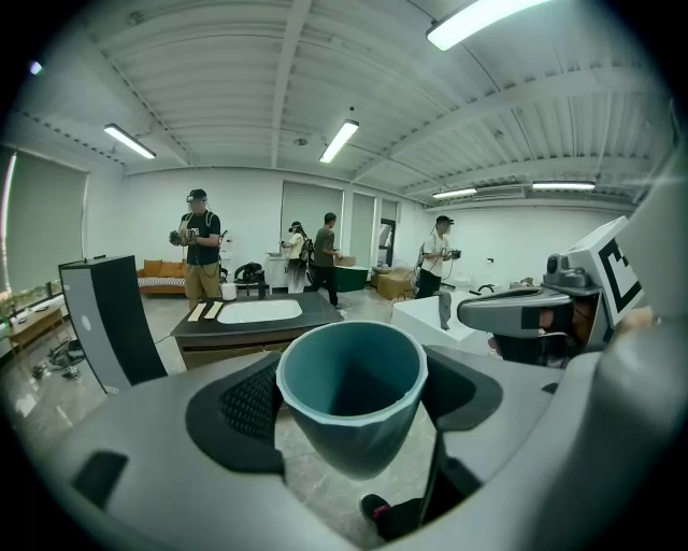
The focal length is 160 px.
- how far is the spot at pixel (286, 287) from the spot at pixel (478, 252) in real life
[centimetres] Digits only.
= 491.2
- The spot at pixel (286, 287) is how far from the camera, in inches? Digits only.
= 130.8
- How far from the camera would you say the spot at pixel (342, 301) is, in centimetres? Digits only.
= 297.3
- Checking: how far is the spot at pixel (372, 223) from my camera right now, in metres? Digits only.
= 4.276
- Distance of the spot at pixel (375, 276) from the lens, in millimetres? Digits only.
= 3897
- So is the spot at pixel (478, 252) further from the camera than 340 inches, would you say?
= Nope.
